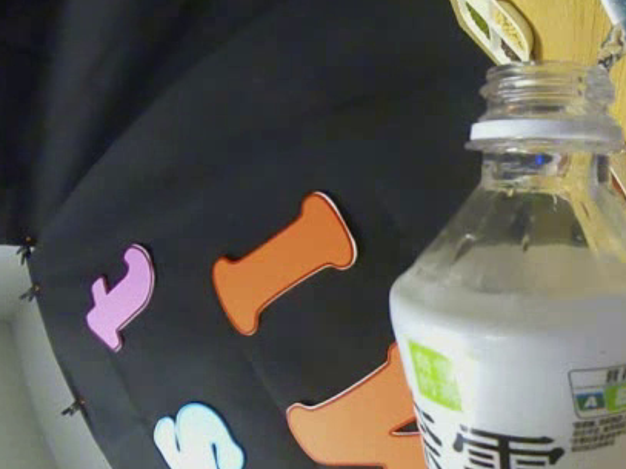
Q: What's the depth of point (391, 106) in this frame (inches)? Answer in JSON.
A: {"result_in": 32.4}
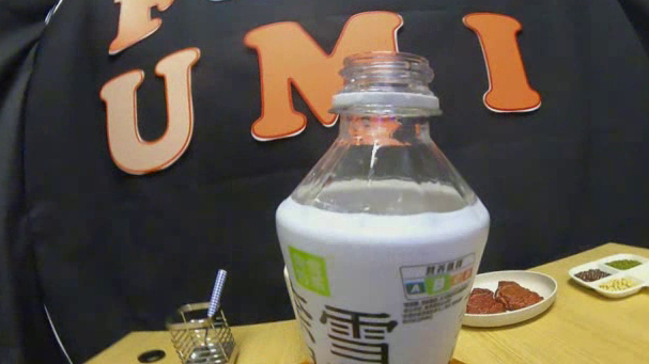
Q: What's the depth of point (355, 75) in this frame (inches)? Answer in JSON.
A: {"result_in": 3.5}
